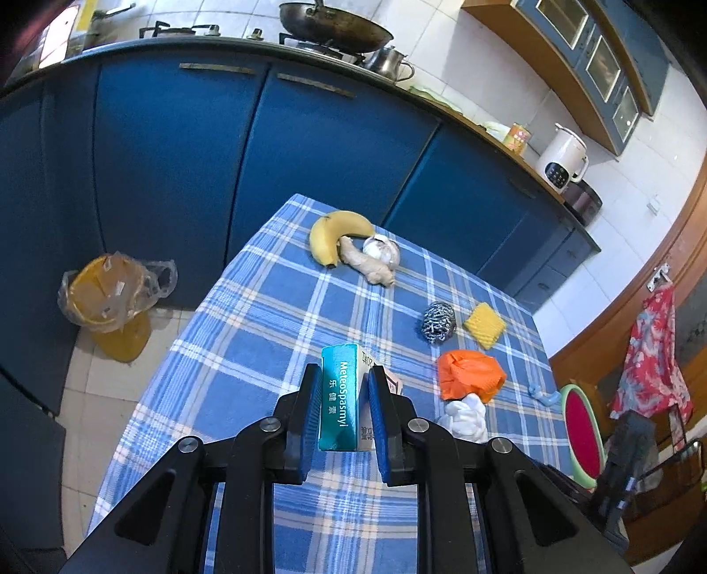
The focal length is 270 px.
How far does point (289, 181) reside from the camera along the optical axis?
548mm

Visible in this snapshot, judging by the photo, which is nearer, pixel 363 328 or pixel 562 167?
pixel 363 328

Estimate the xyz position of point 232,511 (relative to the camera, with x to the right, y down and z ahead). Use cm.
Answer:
(-2.4, 4.4, 4.1)

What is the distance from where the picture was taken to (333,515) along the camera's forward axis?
0.507ft

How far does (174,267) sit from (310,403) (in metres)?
0.72

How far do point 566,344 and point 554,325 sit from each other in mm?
149

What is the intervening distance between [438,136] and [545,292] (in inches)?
45.89

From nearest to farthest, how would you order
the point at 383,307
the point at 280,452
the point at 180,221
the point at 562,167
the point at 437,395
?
the point at 280,452 < the point at 437,395 < the point at 383,307 < the point at 180,221 < the point at 562,167

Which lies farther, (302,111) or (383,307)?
(302,111)

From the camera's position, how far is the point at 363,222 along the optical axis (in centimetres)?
40.4

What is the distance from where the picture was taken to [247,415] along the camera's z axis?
185mm

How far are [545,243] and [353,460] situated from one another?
113.4 centimetres

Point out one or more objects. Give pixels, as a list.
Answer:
- red stool (581, 433)

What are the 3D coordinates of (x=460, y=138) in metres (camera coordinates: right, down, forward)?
(0.269, -0.388, 0.525)

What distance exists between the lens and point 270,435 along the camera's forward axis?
69 mm

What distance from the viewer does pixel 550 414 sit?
12.62 inches

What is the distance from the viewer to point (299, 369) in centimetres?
23.2

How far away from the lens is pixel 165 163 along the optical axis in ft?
1.40
